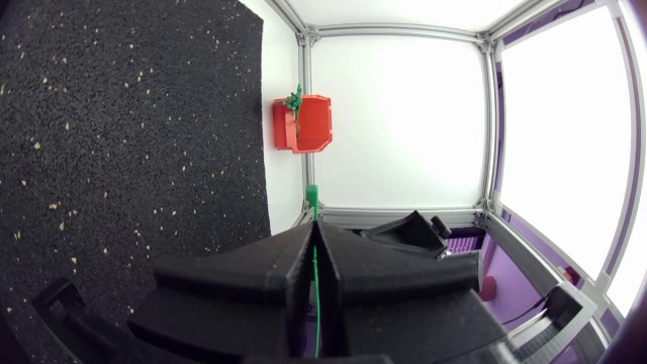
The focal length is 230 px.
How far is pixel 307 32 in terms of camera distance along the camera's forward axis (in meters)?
0.753

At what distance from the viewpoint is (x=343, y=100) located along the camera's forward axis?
0.830 metres

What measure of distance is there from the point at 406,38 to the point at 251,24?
23.96 inches

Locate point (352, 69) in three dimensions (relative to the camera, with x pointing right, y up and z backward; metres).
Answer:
(0.143, 0.358, -0.798)

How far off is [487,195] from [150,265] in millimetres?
1032

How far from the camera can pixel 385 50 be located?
2.476ft

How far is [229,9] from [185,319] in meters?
0.446

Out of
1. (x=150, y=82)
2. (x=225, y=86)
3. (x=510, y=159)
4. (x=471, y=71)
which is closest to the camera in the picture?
(x=150, y=82)

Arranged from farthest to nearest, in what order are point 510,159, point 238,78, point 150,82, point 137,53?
point 510,159
point 238,78
point 150,82
point 137,53

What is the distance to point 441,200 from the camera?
81.2cm

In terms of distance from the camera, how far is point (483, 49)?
633mm

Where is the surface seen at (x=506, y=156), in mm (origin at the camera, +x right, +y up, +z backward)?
(711, 33, -624)

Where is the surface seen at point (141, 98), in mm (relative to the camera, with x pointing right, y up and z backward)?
(-186, 72, -188)

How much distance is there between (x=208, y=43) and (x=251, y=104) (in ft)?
0.555

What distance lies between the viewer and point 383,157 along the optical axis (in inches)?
32.88

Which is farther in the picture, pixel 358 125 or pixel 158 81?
pixel 358 125

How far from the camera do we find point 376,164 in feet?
2.778

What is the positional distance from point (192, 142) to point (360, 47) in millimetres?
728

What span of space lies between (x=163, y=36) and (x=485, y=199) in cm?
106.2

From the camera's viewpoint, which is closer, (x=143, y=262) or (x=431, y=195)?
(x=143, y=262)

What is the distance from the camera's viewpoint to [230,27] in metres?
0.338

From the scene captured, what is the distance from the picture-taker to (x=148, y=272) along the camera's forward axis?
0.617ft
